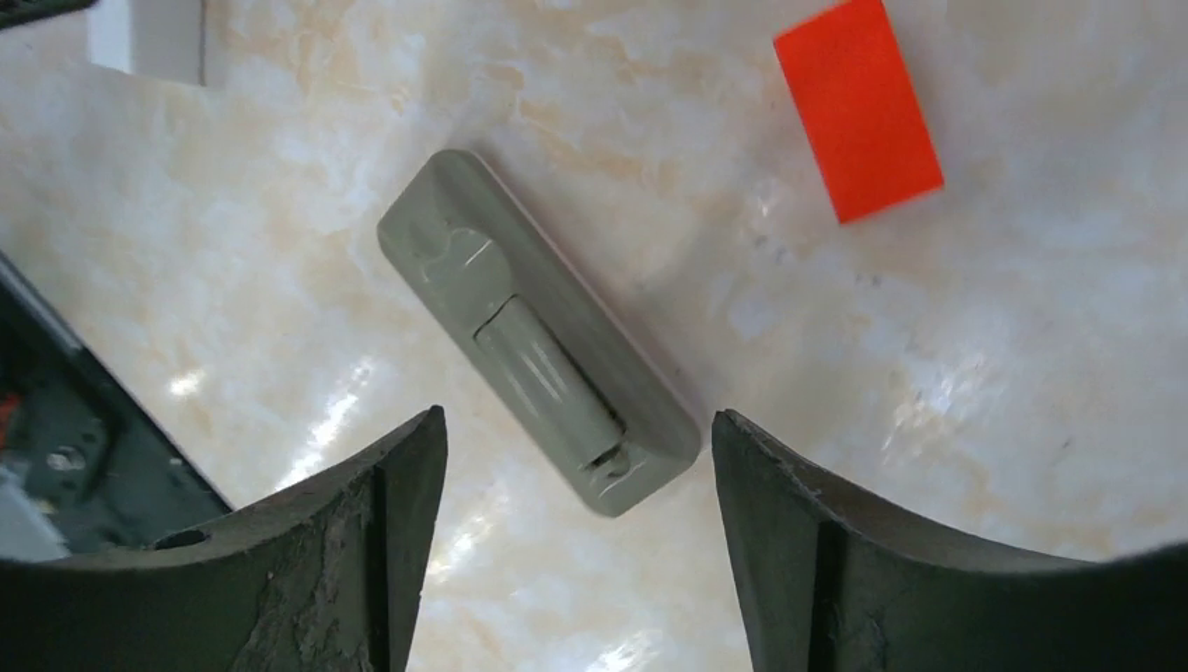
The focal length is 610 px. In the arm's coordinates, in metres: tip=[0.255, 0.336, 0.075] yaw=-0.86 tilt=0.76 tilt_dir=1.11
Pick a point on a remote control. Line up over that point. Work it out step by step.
Remote control: at (540, 367)
Spot straight below the gripper: (626, 384)
Error right in the image ≈ -0.028 m
Error up in the image ≈ 0.003 m
Image right, in the arm's axes = (cos(yaw), sin(yaw)) = (cos(-0.86), sin(-0.86)) = (0.652, -0.758)
Image up, in the arm's axes = (-sin(yaw), cos(yaw)) = (0.758, 0.652)
Move = error right × image right + error up × image up = -0.028 × (0.652, -0.758) + 0.003 × (0.758, 0.652) = (-0.016, 0.023) m
Target = tip + move = (0.255, 0.336) + (-0.016, 0.023) = (0.239, 0.359) m
Distance to move = √((-0.016)² + 0.023²) = 0.028 m
Lined up before moving (within 0.02 m)? 0.028 ≥ 0.02, so no
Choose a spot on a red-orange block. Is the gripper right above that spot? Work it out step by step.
Red-orange block: at (858, 105)
Spot straight below the gripper: (626, 384)
Error right in the image ≈ 0.059 m
Error up in the image ≈ 0.077 m
Image right, in the arm's axes = (cos(yaw), sin(yaw)) = (cos(-0.86), sin(-0.86)) = (0.652, -0.758)
Image up, in the arm's axes = (-sin(yaw), cos(yaw)) = (0.758, 0.652)
Move = error right × image right + error up × image up = 0.059 × (0.652, -0.758) + 0.077 × (0.758, 0.652) = (0.097, 0.005) m
Target = tip + move = (0.255, 0.336) + (0.097, 0.005) = (0.352, 0.341) m
Distance to move = √(0.097² + 0.005²) = 0.097 m
Lined up (within 0.02 m)? 0.097 ≥ 0.02, so no
